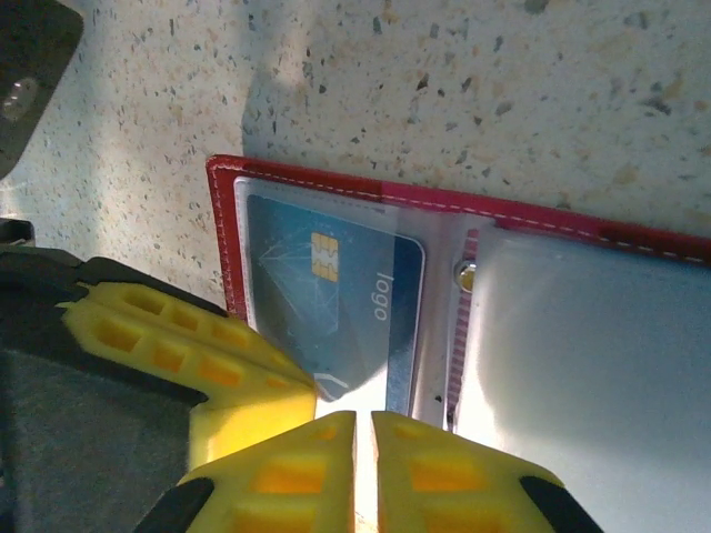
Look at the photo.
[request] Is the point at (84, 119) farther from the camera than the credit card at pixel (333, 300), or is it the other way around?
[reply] point at (84, 119)
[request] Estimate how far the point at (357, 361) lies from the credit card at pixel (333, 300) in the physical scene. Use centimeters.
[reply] 1.7
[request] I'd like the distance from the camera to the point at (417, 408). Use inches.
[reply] 4.1
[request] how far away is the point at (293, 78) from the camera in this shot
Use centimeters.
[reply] 10.3
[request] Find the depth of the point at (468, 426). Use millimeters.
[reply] 96
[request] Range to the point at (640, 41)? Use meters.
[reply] 0.062
